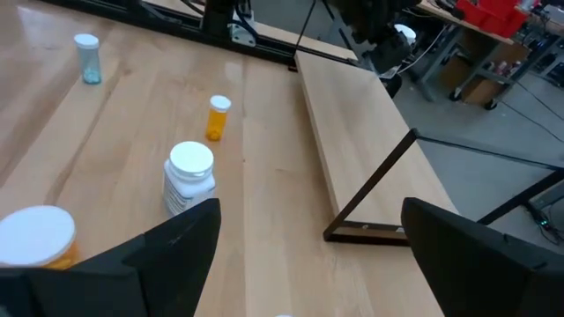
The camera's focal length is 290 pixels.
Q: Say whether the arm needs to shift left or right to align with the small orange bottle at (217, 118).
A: My answer: left.
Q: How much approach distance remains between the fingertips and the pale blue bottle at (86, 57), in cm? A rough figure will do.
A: About 29 cm.
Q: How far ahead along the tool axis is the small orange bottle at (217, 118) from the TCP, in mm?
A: Estimated 269 mm.
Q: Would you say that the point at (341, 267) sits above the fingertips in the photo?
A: No.
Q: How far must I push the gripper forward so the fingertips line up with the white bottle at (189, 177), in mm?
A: About 136 mm, forward only.
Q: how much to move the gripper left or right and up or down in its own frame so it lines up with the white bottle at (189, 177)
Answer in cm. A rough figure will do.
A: In the gripper's own frame, pointing the fingers straight at the white bottle at (189, 177) calls for a shift of 9 cm left and 5 cm down.
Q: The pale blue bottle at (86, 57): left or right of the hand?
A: For the pale blue bottle at (86, 57), it's left.
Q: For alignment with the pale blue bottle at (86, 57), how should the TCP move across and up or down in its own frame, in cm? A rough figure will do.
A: To center the pale blue bottle at (86, 57) on the tool axis, the gripper moves 27 cm left and 5 cm up.
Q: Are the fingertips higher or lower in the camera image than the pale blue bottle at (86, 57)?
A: In the camera image, the fingertips appear lower than the pale blue bottle at (86, 57).
